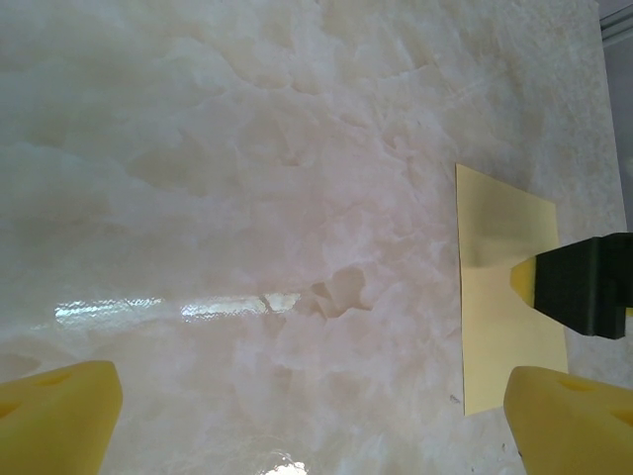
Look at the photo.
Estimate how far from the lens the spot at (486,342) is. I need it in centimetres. 30.9 centimetres
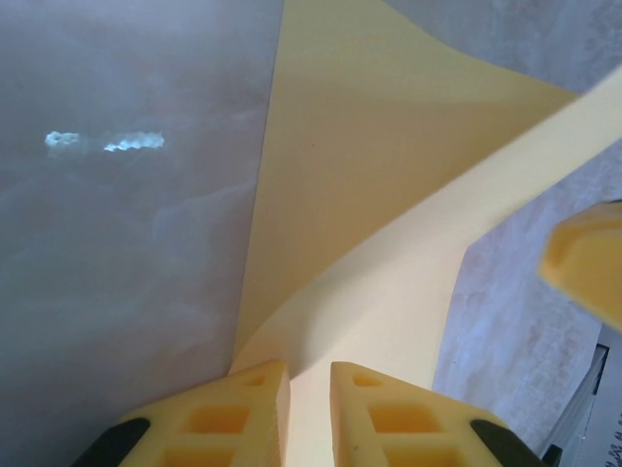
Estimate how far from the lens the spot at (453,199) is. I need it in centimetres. 13.4 centimetres
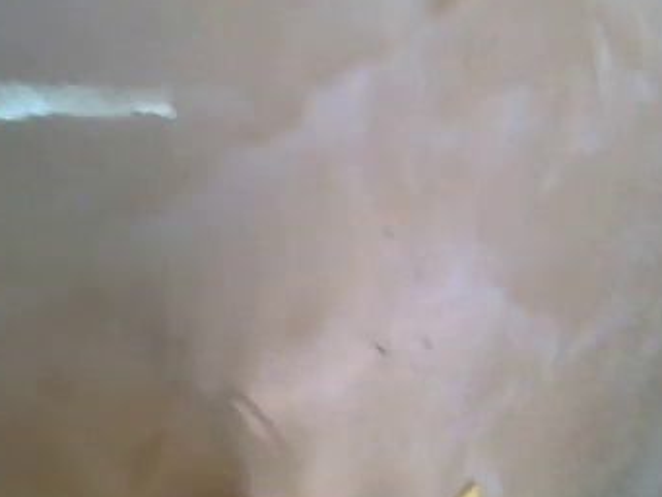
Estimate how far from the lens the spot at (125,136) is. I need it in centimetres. 6.7 centimetres
